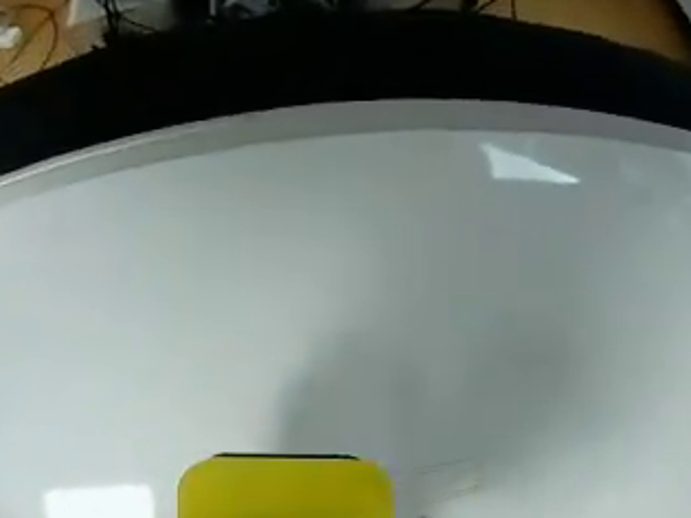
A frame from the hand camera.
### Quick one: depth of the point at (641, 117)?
22.4 centimetres

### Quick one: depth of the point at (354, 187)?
18.4 centimetres

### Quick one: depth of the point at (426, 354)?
17.0 centimetres

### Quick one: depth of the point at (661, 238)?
20.1 centimetres

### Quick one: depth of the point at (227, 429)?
15.4 centimetres

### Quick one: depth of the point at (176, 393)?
15.5 centimetres

